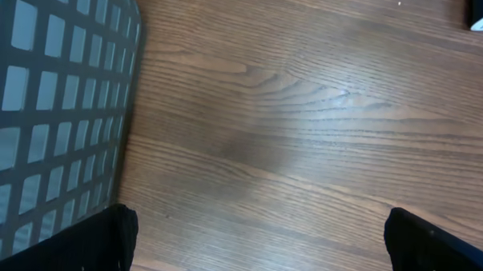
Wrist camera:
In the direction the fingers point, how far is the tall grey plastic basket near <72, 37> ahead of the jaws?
13.0 centimeters
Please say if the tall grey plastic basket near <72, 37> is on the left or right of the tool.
Left
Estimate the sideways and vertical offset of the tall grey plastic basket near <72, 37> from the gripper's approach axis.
Left by 13.7 centimeters, up by 4.8 centimeters
